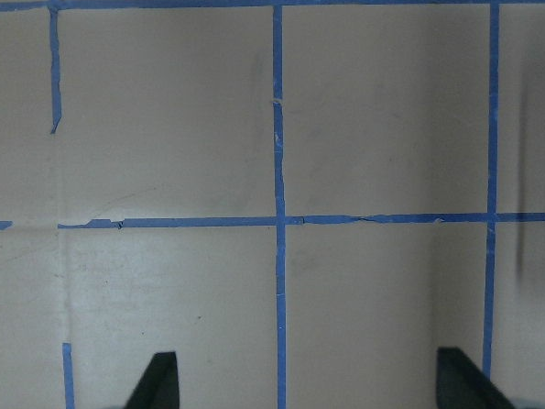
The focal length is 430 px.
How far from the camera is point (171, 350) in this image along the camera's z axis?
48.8 cm

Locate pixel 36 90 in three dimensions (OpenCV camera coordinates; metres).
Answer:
(-0.259, -0.125, 0.467)

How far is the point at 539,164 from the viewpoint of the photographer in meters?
0.473

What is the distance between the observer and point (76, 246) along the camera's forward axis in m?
0.479

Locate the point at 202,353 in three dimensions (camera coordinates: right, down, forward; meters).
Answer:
(-0.080, 0.171, 0.488)

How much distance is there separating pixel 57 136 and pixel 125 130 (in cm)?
7.6

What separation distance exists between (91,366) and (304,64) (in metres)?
0.418

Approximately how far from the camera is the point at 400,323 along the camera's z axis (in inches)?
19.14

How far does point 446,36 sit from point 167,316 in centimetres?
43.9

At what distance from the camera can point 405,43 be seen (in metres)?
0.464

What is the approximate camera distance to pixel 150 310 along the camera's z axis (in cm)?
48.5

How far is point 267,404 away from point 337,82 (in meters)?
0.375

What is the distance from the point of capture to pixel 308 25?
46.2 centimetres

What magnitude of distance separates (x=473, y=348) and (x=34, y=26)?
60.8 centimetres

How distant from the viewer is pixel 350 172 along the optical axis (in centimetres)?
47.4

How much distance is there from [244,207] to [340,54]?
198 millimetres

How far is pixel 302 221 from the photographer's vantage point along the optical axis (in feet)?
1.567

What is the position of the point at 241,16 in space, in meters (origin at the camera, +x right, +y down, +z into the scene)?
(-0.034, -0.204, 0.461)
